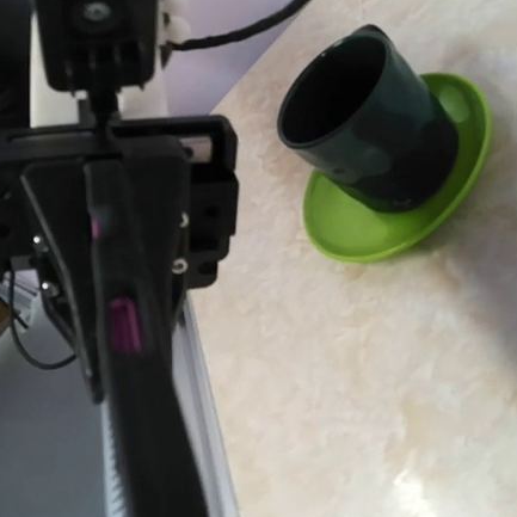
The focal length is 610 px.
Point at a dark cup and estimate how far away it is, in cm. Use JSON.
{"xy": [362, 118], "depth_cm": 32.0}
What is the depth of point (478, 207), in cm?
33.5
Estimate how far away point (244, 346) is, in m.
0.44
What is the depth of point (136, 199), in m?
0.19
